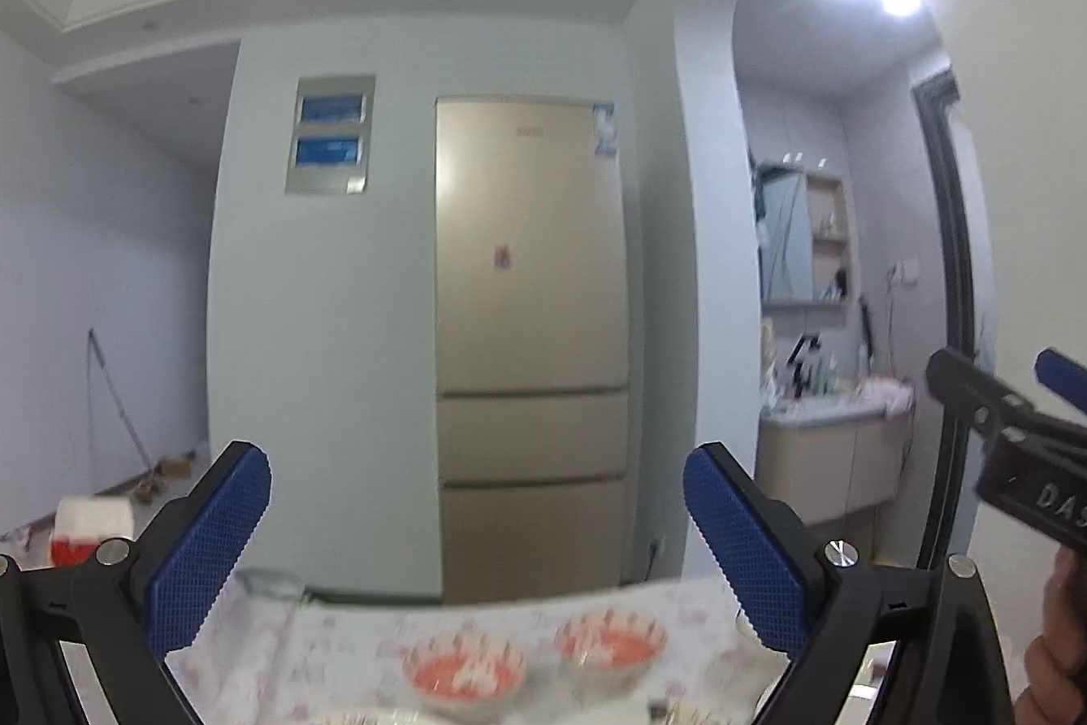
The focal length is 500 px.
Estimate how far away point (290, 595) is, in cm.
138.5
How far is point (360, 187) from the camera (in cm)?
180.2
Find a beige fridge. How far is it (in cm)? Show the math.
Position in the image: (529, 186)
Endpoints: (436, 350), (627, 349)
Apparent size = √((627 − 436)² + (350 − 349)²) = 191 px
True size ≈ 51.0 cm
Distance = focal length × true size / apparent size = 500 × 51.0 / 191 = 133.5 cm
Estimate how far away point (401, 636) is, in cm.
52.1
